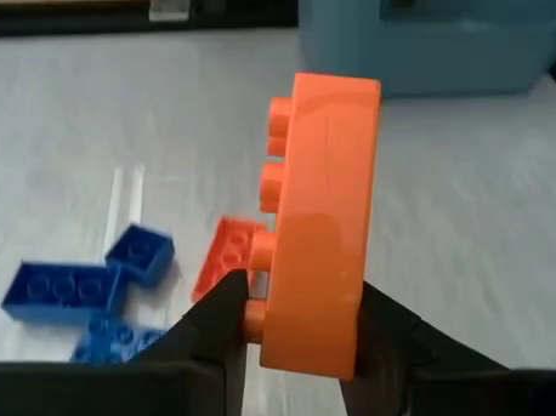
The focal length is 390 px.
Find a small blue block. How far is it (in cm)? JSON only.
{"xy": [141, 252], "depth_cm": 25.0}
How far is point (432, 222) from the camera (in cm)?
29.9
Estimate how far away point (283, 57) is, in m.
0.466
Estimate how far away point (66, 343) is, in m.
0.236
